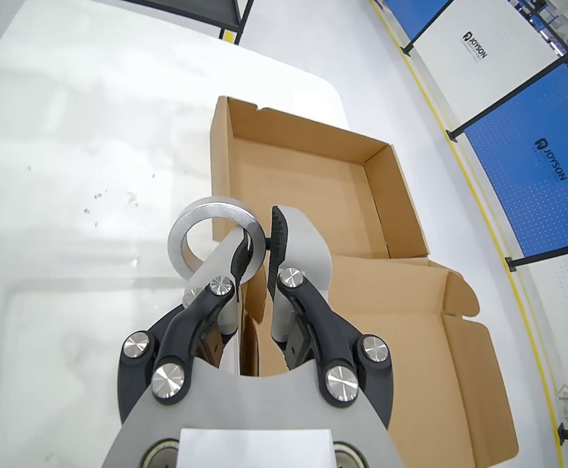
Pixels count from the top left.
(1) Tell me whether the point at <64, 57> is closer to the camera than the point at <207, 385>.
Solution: no
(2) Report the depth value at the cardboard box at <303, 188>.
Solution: Close to 38.8 centimetres.
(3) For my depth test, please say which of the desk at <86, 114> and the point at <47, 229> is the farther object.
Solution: I think the desk at <86, 114>.
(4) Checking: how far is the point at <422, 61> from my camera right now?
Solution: About 283.1 centimetres from the camera.
